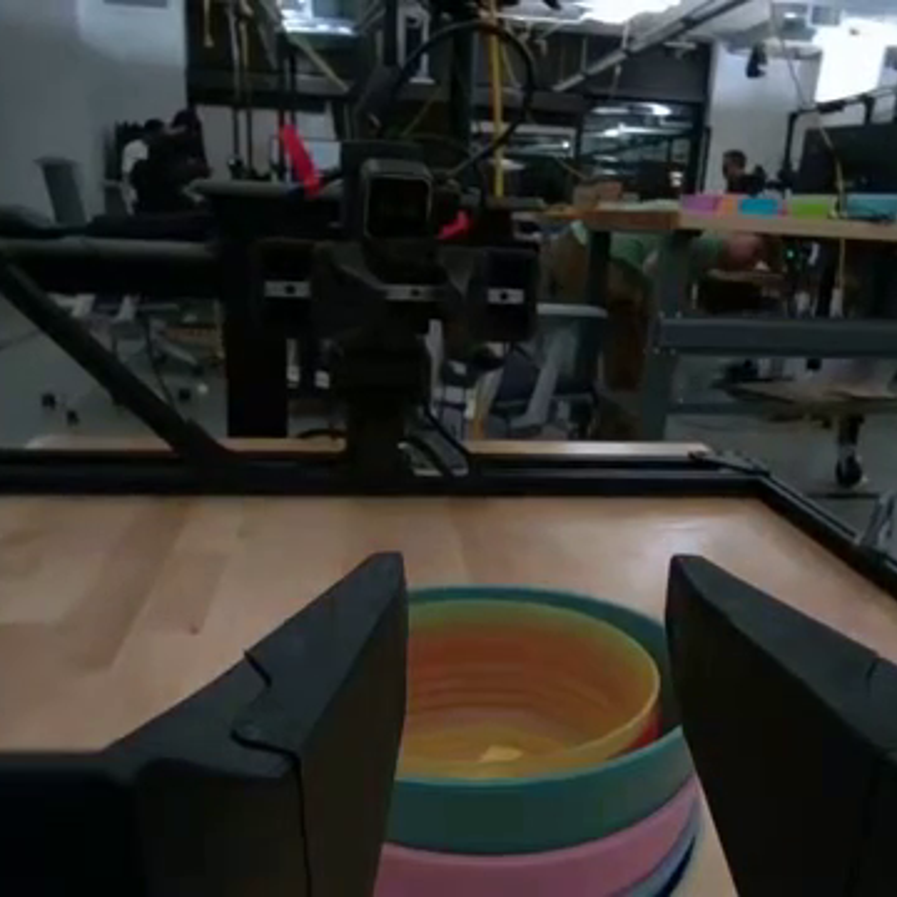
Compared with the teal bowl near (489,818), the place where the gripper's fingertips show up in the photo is higher.
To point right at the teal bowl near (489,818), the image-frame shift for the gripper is down.
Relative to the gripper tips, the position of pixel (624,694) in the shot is lower.
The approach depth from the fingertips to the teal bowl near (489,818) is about 7.5 cm.
